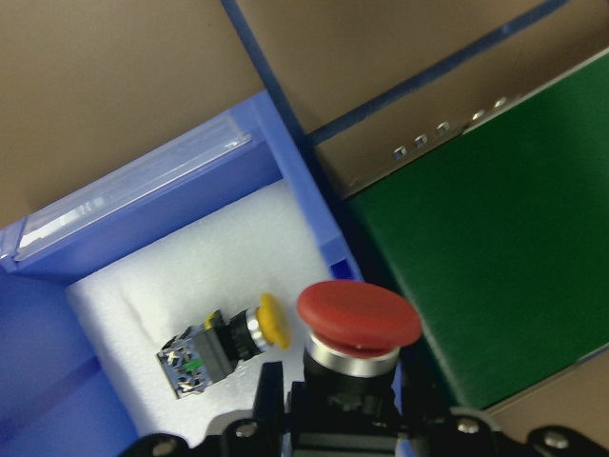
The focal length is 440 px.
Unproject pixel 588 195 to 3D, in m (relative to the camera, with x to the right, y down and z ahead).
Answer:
(0.168, -0.021, 0.263)

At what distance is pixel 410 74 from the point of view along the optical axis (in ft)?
1.081

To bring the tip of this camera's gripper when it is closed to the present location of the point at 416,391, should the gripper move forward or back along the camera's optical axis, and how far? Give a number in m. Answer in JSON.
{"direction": "back", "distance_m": 0.023}

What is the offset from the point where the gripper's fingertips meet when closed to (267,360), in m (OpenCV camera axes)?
(-0.040, 0.034, 0.150)

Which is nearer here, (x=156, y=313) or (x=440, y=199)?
(x=440, y=199)

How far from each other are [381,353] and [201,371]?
18.5cm

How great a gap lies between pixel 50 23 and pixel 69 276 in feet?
0.615

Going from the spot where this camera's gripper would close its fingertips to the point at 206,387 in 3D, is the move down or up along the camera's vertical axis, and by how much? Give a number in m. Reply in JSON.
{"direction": "down", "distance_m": 0.047}

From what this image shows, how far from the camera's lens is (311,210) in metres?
0.218

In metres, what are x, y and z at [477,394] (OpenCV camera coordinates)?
(0.103, 0.100, 0.267)

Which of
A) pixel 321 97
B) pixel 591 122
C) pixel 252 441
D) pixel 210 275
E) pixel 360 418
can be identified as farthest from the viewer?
pixel 321 97

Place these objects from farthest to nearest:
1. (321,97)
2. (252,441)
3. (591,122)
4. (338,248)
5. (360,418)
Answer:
(321,97)
(591,122)
(338,248)
(360,418)
(252,441)

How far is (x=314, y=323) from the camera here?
142 millimetres

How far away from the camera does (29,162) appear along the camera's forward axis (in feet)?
1.087

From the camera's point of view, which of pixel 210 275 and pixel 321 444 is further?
pixel 210 275

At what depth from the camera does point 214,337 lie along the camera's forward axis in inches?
11.29

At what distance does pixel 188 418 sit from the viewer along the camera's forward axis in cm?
31.3

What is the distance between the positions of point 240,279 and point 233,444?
20.7 centimetres

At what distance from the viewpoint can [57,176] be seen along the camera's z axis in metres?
0.332

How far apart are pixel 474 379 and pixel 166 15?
32.7 cm

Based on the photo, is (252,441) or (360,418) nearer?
(252,441)

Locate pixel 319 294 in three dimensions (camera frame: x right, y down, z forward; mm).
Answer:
(4, 22, 152)

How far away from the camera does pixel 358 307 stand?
0.148 meters

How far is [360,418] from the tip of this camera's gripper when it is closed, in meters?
0.028

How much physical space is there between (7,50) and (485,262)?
0.369 meters

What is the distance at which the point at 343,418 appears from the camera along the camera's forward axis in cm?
13.2

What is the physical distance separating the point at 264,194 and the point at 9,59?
0.217m
